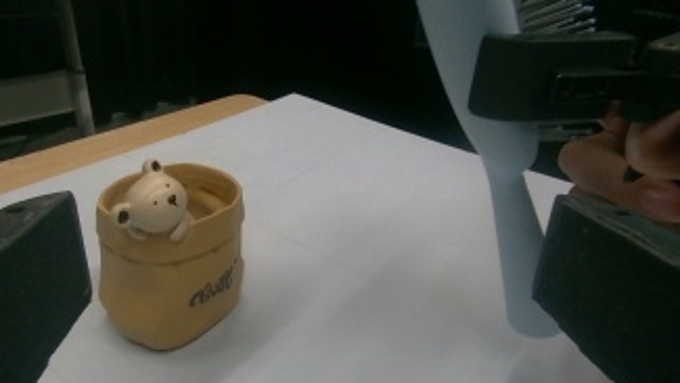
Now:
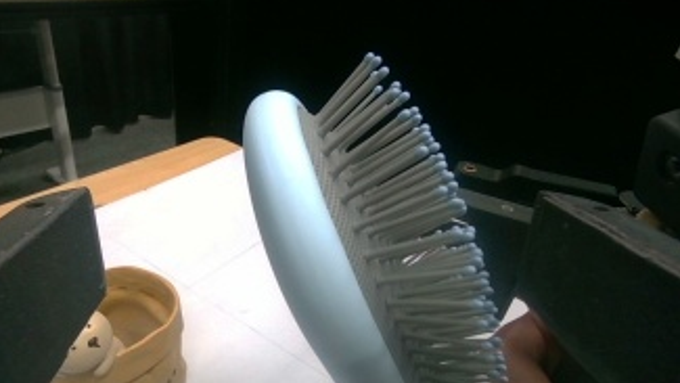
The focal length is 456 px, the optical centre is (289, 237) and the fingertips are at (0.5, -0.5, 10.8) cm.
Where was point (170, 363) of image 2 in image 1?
[232, 248]
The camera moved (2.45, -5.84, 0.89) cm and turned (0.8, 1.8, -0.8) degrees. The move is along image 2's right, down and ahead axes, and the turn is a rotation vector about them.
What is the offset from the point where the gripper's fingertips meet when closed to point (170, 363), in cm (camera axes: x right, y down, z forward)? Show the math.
Match in image 1: (232, 248)
Lens distortion: small
Without the rotation = (232, 248) rotated by (-0.8, -1.8, 0.8) degrees = (217, 254)
Parallax in y = 254 − 363 = -109 px
Pixels from centre = 254 − 237 = 17 px
Depth = (focal length × move down − pixels from centre × move ahead) ÷ parallax = (456 × (-5.84) − 17 × 0.89) ÷ (-109) = (-2663.04 − 15.13) ÷ (-109) = -2678.17 ÷ (-109) = 24.6 cm
Right of the camera = (x − centre x) × depth ÷ focal length = (170 − 289) × 24.6 ÷ 456 = -6.4 cm
Down from the camera = (y − centre y) × depth ÷ focal length = (363 − 237) × 24.6 ÷ 456 = 6.8 cm
From the fingertips = (right, down, depth) − fingertips = (-6.4, 6.8, 24.6) − (0.5, -0.5, 10.8) = (-6.9, 7.3, 13.8) cm
Between the fingers? no
